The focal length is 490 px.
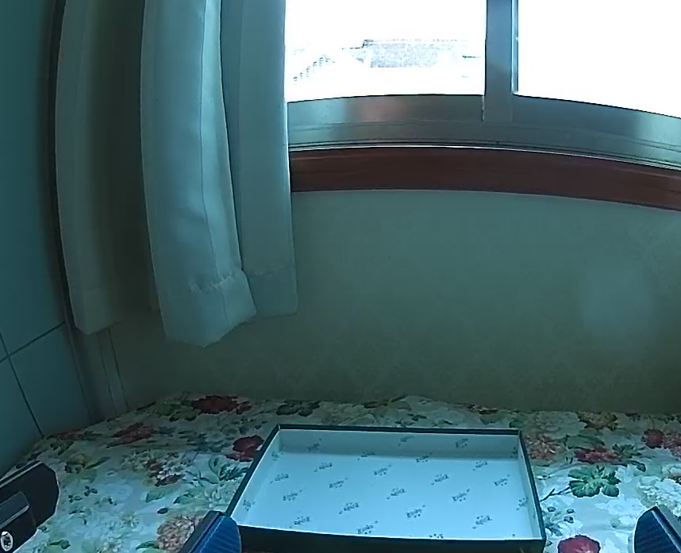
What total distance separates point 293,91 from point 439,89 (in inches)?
11.12

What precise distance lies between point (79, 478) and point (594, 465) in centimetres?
72.5

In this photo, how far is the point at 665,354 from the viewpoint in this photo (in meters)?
0.719

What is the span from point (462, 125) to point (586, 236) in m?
0.298

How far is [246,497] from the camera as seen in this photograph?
515mm

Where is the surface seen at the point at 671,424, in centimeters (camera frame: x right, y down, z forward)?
(53.3, 22.1, 62.8)

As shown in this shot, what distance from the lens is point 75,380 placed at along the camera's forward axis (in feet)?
3.015

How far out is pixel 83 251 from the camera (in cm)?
76.1

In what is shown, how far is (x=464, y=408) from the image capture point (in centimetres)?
72.6

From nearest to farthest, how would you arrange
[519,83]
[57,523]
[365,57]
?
1. [57,523]
2. [519,83]
3. [365,57]

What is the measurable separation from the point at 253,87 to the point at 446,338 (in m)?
0.515

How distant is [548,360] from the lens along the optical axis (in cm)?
77.3

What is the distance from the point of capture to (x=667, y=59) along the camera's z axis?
719 millimetres

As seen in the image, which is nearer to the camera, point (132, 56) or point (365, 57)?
point (132, 56)

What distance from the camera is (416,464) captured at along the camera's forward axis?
0.578 metres

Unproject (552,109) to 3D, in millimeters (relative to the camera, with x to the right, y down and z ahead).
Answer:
(360, -319, 785)

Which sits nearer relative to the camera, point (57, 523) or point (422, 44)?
point (57, 523)

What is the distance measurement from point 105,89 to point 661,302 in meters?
1.022

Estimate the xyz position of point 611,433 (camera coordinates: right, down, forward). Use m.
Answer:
(0.410, 0.229, 0.628)

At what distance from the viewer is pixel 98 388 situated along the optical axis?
968 millimetres

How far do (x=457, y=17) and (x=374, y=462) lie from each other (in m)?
0.783

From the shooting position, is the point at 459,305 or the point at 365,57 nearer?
the point at 459,305

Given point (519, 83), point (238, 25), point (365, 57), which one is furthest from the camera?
point (365, 57)
